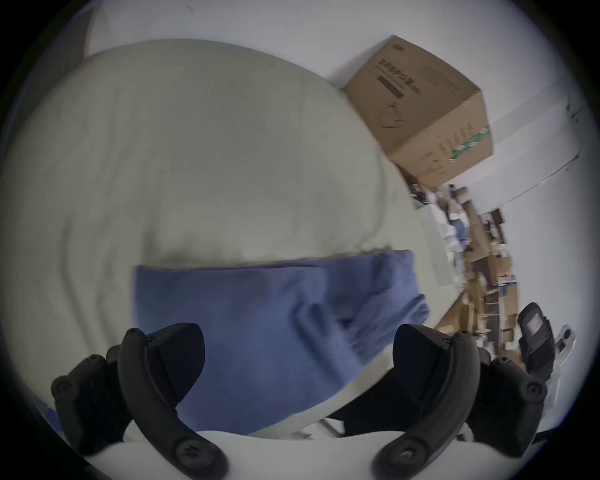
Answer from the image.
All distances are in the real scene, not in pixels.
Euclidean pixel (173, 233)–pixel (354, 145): 49 centimetres.
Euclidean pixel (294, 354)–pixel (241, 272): 10 centimetres.
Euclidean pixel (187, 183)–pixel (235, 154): 9 centimetres.
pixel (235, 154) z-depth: 22 centimetres.
